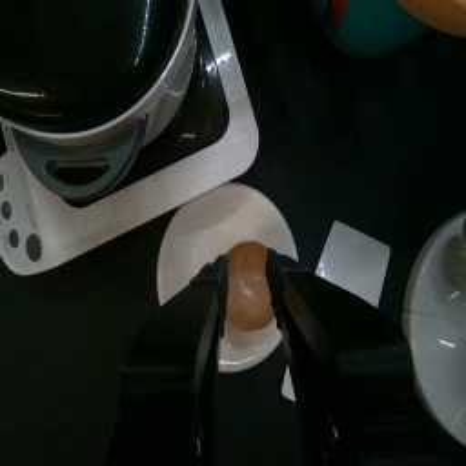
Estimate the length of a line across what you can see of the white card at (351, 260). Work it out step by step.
True size ≈ 6.4 cm
Opposite edges: (325, 247), (385, 278)
Size in the image = √((385 − 325)² + (278 − 247)²) = 68 px
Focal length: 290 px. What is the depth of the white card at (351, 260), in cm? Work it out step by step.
Depth = focal length × true size / size in the image = 290 × 6.4 / 68 = 27.3 cm
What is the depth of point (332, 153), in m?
0.28
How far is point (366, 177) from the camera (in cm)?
28.3
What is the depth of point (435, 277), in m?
0.27
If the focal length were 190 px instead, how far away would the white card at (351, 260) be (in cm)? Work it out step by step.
Depth = focal length × true size / size in the image = 190 × 6.4 / 68 = 17.9 cm
